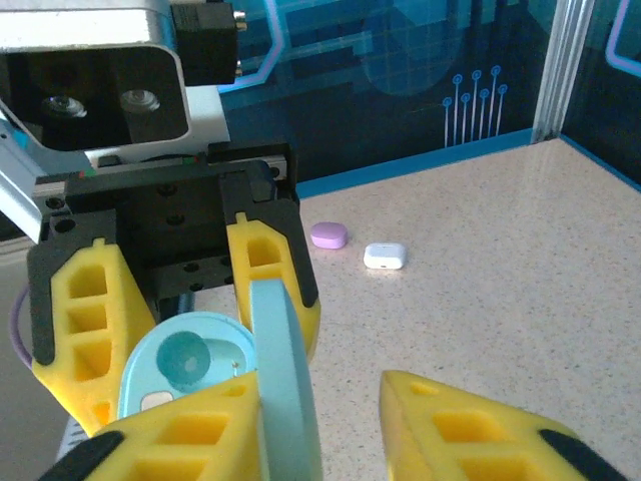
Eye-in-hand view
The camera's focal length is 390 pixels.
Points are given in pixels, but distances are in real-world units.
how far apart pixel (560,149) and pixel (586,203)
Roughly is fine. About 17 centimeters.
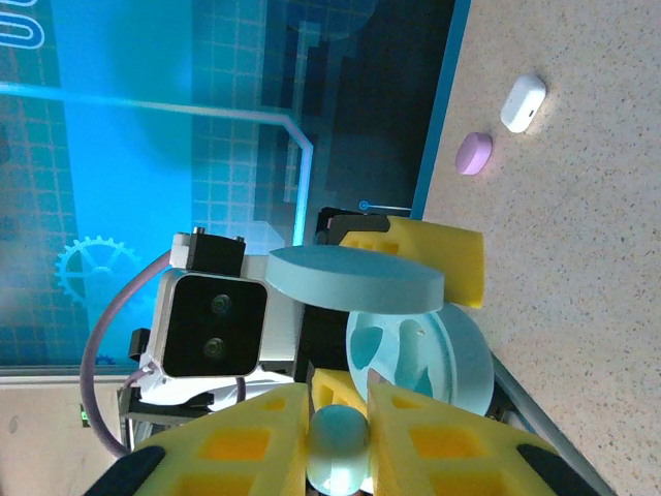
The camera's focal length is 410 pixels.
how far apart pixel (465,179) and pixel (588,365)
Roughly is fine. About 31 centimeters.
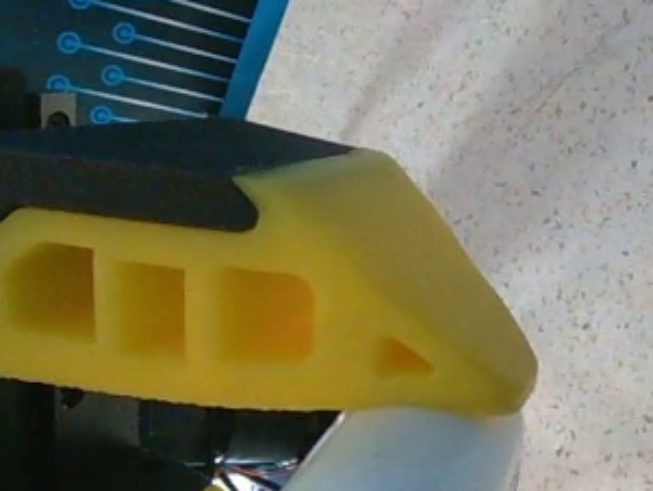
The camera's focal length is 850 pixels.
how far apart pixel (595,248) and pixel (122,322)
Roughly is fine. About 29 centimeters.
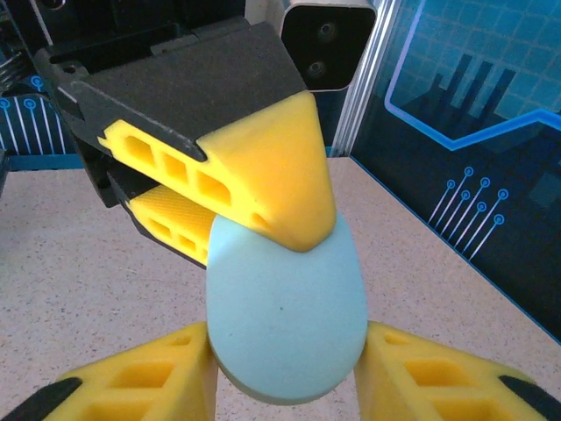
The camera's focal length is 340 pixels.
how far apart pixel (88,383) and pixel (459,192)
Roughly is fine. About 69 centimeters.
